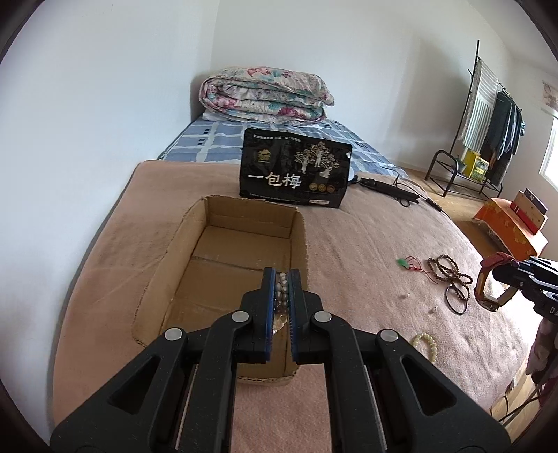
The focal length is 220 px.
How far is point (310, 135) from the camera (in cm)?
104.0
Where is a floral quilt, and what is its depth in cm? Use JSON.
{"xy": [266, 95], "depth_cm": 101.7}
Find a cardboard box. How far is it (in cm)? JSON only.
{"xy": [219, 250], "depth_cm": 33.1}
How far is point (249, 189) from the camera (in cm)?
45.6
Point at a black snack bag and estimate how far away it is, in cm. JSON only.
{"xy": [287, 167], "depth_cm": 44.3}
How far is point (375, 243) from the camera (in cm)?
41.1
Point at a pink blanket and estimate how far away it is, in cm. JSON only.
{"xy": [357, 241], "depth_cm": 40.9}
